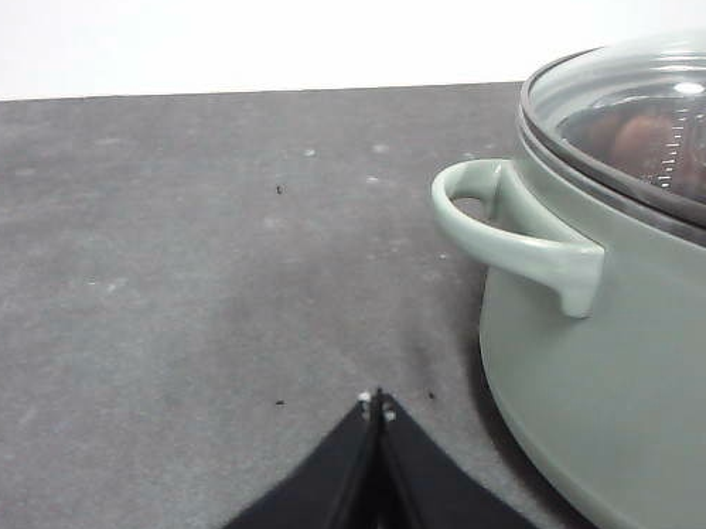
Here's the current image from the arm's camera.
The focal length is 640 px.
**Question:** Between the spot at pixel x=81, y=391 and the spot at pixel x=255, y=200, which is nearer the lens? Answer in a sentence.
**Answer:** When the spot at pixel x=255, y=200 and the spot at pixel x=81, y=391 are compared by distance to the camera, the closer is the spot at pixel x=81, y=391.

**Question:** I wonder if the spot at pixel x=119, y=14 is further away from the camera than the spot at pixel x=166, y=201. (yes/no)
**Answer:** yes

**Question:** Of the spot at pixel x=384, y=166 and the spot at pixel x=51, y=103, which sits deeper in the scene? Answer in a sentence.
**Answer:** In this photo, of the spot at pixel x=384, y=166 and the spot at pixel x=51, y=103, the more distant one is the spot at pixel x=51, y=103.

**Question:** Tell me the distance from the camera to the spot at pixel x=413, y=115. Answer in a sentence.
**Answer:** The camera depth at the spot at pixel x=413, y=115 is 66.4 cm.

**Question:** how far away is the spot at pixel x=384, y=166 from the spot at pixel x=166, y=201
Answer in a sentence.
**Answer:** Measured point to point, the spot at pixel x=166, y=201 and the spot at pixel x=384, y=166 are 18.0 cm apart.

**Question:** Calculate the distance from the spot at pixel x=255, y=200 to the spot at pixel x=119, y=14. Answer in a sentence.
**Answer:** A straight line from the spot at pixel x=255, y=200 to the spot at pixel x=119, y=14 would be 34.6 cm long.

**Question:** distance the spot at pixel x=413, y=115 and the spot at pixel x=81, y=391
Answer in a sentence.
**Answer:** Measured point to point, the spot at pixel x=413, y=115 and the spot at pixel x=81, y=391 are 45.4 cm apart.

